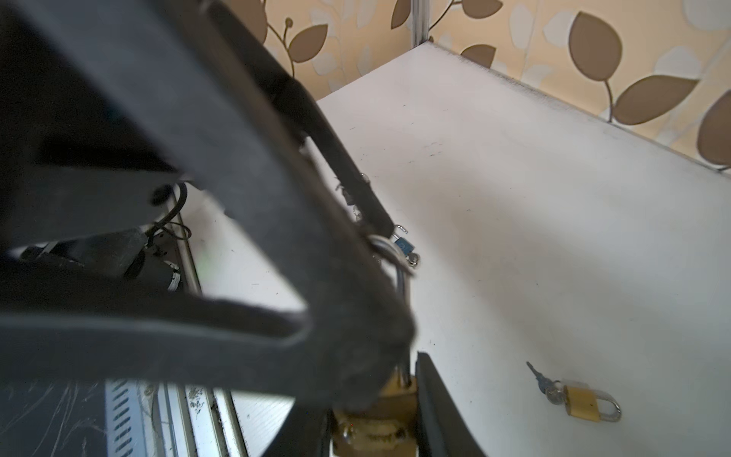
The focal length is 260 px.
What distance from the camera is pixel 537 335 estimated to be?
296mm

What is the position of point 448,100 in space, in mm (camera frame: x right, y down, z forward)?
(158, -246, 553)

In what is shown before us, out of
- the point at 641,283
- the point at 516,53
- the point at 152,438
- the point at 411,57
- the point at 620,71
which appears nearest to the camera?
the point at 152,438

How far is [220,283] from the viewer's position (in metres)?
0.38

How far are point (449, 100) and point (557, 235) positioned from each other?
0.34 meters

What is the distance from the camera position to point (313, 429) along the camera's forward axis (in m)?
0.06

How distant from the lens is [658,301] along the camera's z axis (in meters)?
0.30

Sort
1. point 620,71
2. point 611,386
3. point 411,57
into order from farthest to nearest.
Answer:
point 411,57 → point 620,71 → point 611,386

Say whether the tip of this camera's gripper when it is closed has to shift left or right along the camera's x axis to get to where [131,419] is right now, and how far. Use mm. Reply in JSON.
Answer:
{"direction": "left", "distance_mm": 281}

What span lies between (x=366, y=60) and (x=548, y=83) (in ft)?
1.46

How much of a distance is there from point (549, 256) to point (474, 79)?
0.42 metres

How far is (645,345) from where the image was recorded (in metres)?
0.28

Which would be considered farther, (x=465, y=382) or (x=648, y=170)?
(x=648, y=170)

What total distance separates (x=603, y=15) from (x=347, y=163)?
0.57m

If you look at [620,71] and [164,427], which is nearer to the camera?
[164,427]

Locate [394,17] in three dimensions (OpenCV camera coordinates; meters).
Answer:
(0.051, -0.510, 0.682)

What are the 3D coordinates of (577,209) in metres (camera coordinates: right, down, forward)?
(0.297, -0.018, 0.376)

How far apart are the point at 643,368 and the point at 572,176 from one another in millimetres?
256

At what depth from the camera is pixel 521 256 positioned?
348mm

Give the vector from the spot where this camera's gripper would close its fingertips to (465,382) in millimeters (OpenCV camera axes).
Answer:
(100, 113, 186)

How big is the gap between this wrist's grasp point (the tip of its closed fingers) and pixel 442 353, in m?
0.24

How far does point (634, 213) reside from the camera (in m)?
0.36

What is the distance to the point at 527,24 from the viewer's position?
51.3 centimetres

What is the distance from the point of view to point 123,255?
29.9cm

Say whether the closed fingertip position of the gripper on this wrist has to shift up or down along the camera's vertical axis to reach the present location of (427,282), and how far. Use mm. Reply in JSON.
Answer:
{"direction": "down", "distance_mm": 25}

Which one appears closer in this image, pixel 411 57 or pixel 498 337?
pixel 498 337

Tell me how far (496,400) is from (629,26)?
0.55m
